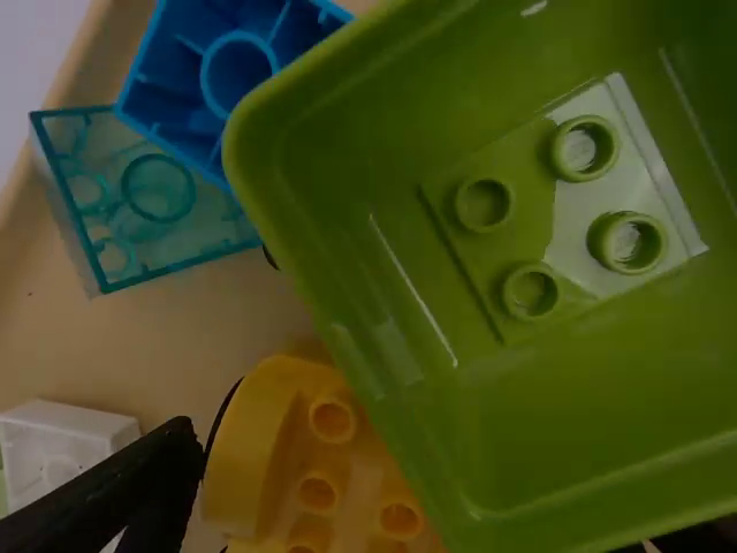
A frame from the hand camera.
The camera sees point x=161, y=436 at a depth of 8.1 cm.
From the lens, the white block at x=69, y=442 is about 10.8 cm away.
Of point x=51, y=278 and point x=114, y=519, the lower depth value goes to point x=114, y=519.
In camera coordinates, point x=13, y=166 has a depth of 11.0 cm.
Point x=541, y=161 appears at a camera distance of 7.0 cm.
The direct distance between the white block at x=69, y=442 and point x=51, y=278 works out to 4.1 cm.
